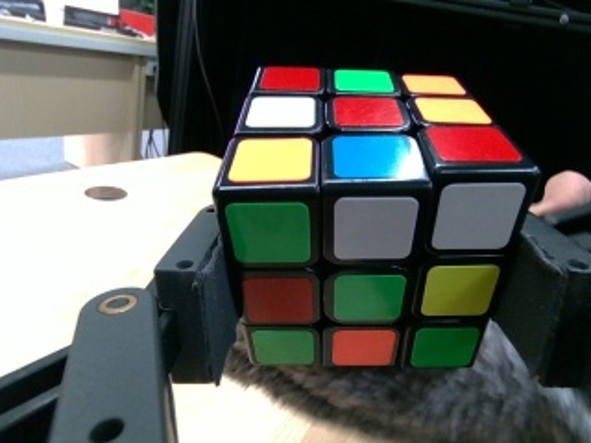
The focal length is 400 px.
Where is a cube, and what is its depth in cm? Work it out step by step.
Location: (372, 216)
Endpoints: (217, 212), (520, 225)
Apparent size = √((520 - 217)² + (225 - 212)²) = 303 px
True size ≈ 5.9 cm
Distance = focal length × true size / apparent size = 400 × 5.9 / 303 = 7.8 cm
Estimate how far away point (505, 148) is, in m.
0.078
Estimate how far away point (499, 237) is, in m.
0.080
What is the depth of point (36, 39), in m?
1.415
